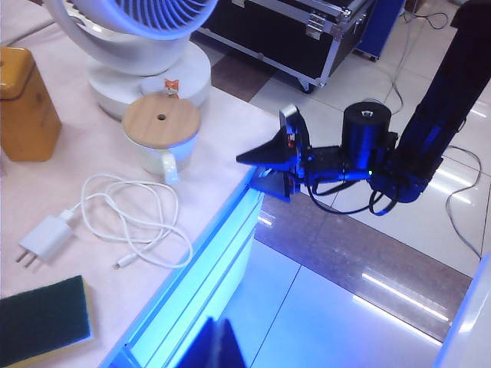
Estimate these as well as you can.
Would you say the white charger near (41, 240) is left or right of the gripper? left
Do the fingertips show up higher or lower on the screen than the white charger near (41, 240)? lower
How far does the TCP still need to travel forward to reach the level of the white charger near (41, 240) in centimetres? 26 centimetres
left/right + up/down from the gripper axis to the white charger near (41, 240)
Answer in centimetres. left: 24 centimetres, down: 18 centimetres
